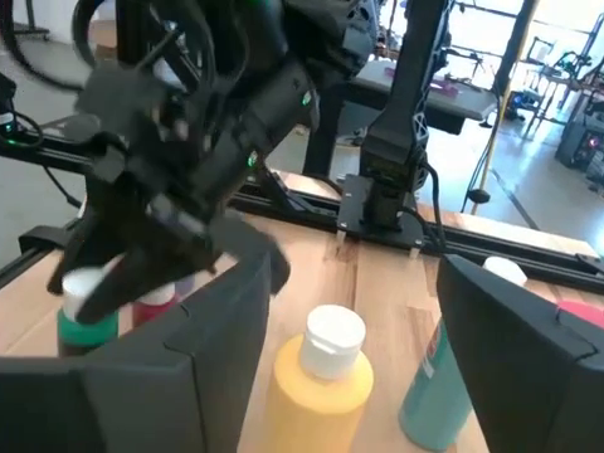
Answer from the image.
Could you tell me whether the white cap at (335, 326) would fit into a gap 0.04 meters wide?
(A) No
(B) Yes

B

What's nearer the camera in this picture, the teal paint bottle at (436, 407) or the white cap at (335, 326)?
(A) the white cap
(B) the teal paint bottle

A

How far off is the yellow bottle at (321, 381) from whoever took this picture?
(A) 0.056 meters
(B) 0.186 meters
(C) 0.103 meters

B

